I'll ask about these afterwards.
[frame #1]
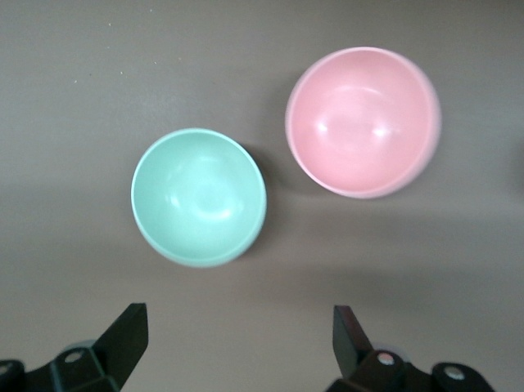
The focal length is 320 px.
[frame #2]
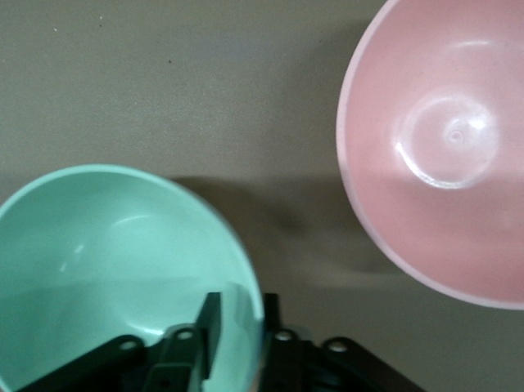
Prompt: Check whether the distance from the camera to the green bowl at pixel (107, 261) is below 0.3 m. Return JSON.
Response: {"value": true}

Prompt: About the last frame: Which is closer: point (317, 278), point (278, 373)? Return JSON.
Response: {"value": "point (278, 373)"}

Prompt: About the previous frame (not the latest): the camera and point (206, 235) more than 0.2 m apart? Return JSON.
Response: {"value": true}

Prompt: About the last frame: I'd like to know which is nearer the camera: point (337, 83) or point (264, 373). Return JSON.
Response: {"value": "point (264, 373)"}

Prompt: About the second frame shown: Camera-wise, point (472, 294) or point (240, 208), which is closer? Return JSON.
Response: {"value": "point (472, 294)"}

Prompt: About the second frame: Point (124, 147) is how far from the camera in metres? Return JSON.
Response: {"value_m": 0.185}

